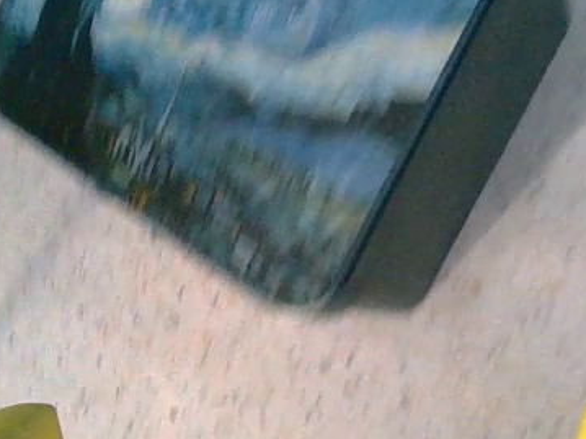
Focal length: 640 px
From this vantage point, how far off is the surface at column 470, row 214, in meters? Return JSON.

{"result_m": 0.215}

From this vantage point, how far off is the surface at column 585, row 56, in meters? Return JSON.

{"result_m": 0.205}

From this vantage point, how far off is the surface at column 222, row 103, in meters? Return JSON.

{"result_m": 0.178}

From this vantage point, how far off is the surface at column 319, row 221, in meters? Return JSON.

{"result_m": 0.158}

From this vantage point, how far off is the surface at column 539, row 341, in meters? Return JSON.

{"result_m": 0.199}

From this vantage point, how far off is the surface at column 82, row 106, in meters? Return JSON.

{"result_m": 0.206}

